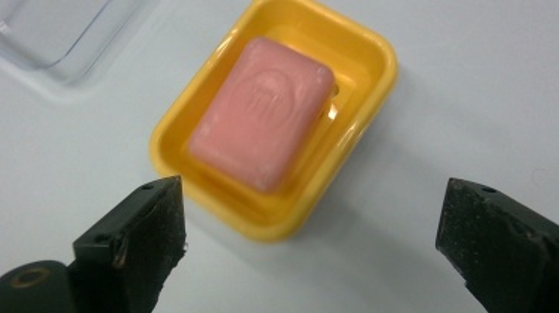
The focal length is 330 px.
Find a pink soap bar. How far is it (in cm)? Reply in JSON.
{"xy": [265, 110], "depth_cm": 16.4}
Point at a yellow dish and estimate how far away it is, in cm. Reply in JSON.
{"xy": [377, 68], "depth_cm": 17.8}
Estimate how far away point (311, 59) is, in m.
0.172
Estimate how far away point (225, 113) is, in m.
0.166
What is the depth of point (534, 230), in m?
0.067
